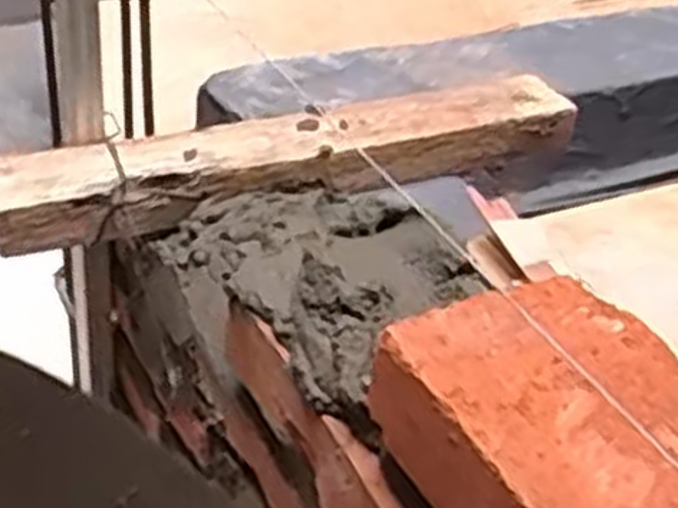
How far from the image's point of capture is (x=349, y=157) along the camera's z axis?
27.52 inches

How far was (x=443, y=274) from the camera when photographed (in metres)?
0.501

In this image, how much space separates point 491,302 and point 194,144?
30.9 centimetres

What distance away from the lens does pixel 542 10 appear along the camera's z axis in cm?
149.6

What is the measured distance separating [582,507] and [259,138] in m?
0.403

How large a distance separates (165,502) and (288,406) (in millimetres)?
127

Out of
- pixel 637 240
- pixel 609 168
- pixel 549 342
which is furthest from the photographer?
pixel 609 168

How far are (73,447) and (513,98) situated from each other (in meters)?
0.491

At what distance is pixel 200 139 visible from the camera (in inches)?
26.89

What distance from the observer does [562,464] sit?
365 mm

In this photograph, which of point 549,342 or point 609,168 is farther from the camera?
point 609,168

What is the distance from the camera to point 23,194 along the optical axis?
62.1 cm

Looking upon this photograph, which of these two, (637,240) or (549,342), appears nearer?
(549,342)

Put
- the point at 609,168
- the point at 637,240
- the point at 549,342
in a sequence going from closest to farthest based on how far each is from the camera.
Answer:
1. the point at 549,342
2. the point at 637,240
3. the point at 609,168

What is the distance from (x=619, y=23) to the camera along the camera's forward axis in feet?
3.271

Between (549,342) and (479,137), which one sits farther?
(479,137)

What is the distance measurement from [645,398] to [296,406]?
16.6 centimetres

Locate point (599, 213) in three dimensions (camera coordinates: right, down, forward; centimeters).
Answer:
(16.7, -2.8, 70.6)

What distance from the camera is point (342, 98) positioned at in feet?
2.736

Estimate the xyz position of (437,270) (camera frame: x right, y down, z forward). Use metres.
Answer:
(0.045, 0.007, 0.503)

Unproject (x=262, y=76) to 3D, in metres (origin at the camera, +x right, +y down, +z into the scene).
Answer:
(-0.062, -0.142, 0.848)

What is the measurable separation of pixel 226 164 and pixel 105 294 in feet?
0.467

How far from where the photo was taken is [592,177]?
0.930 meters
